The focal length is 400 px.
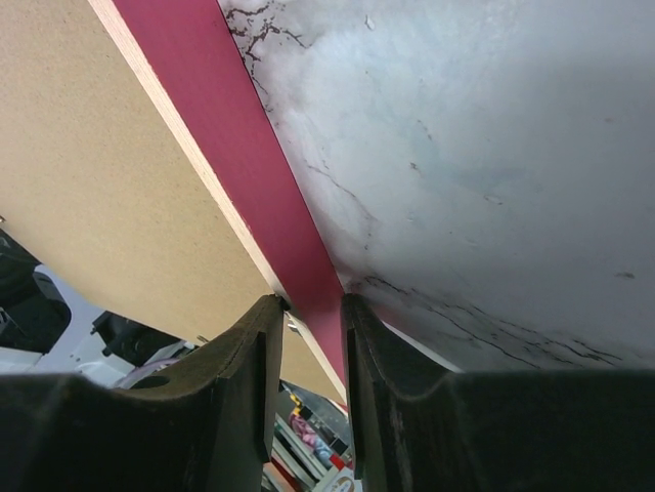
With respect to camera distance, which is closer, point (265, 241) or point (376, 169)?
point (376, 169)

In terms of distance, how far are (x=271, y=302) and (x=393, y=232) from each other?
0.050m

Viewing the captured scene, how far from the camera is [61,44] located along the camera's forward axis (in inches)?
4.79

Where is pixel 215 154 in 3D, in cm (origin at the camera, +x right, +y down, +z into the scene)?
(-2.7, -2.2, 9.3)

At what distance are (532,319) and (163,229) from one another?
16.2 centimetres

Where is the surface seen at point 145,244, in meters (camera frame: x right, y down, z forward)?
(-0.101, -0.002, 0.219)

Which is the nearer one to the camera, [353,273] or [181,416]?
[181,416]

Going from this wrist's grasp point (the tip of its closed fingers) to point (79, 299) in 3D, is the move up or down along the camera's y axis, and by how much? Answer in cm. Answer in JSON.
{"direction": "down", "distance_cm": 4.4}

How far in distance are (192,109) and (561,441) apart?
0.086 metres

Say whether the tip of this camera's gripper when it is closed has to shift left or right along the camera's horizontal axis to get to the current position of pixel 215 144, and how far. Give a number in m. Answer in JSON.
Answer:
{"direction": "left", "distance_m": 0.020}

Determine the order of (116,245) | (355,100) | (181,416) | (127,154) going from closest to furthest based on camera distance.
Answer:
(181,416) < (355,100) < (127,154) < (116,245)

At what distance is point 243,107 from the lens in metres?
0.095

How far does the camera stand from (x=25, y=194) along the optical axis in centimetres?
27.5

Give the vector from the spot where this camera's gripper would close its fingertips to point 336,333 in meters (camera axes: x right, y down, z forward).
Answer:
(0.008, 0.013, 0.006)

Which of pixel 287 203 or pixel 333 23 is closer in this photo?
pixel 333 23

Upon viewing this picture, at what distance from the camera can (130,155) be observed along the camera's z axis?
0.150m

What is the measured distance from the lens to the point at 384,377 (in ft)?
0.231

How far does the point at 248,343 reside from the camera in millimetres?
93

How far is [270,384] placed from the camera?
0.351ft

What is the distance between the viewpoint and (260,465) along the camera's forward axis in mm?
95

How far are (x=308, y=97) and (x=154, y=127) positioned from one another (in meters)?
0.067

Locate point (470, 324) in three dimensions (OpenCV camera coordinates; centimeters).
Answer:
(3.5, 1.9, 9.9)

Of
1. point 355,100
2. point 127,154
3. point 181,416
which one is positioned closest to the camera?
point 181,416

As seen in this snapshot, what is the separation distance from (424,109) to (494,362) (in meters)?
0.072

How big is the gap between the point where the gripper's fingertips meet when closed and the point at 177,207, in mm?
67

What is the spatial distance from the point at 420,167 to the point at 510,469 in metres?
0.054

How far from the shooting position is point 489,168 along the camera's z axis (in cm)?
6.1
